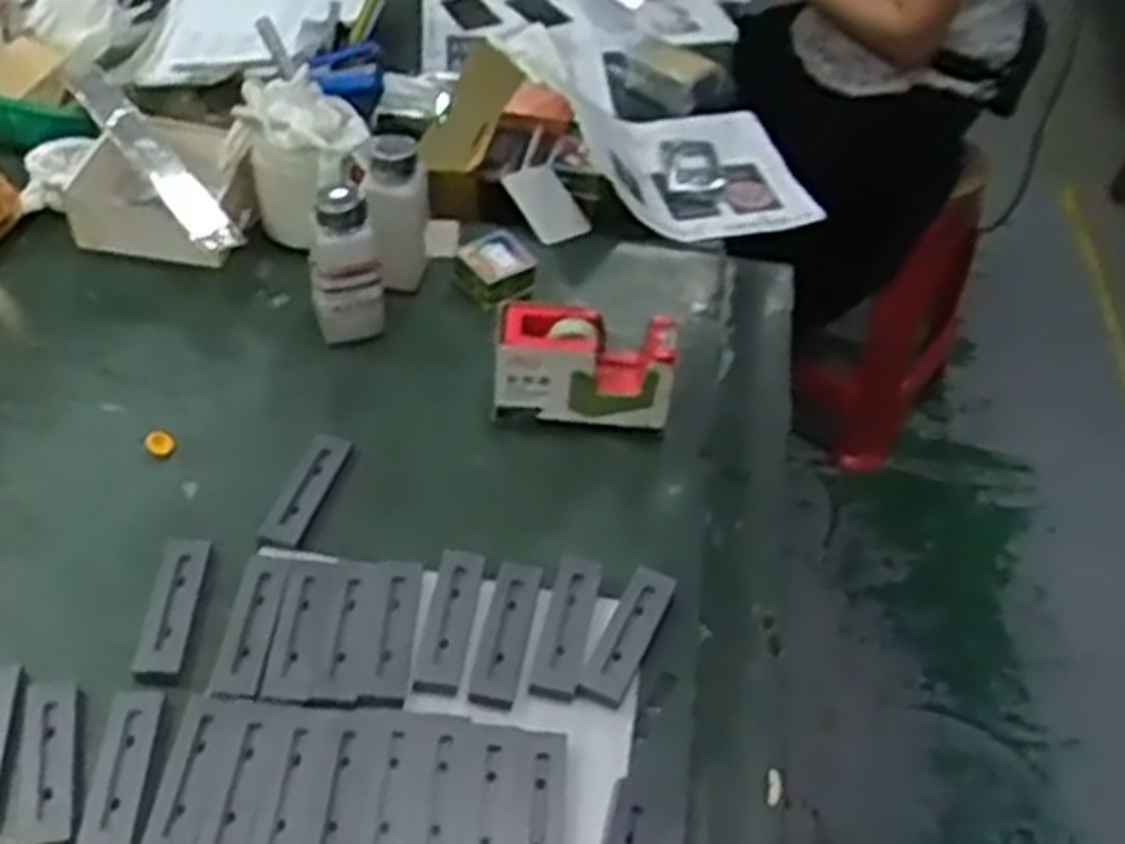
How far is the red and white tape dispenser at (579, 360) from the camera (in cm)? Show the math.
Edge pixels: (494, 355), (675, 373)
Actual span ≈ 14.0 cm
Apparent span = √((675 - 494)² + (373 - 355)²) = 182 px
Focal length ≈ 1160 px
Distance = focal length · actual span / apparent span = 1160 · 14.0 / 182 = 89.2 cm
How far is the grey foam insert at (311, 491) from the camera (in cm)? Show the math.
Edge pixels: (336, 436), (274, 546)
Actual span ≈ 9.3 cm
Apparent span = √((336 - 274)² + (546 - 436)²) = 126 px
Distance = focal length · actual span / apparent span = 1160 · 9.3 / 126 = 85.6 cm
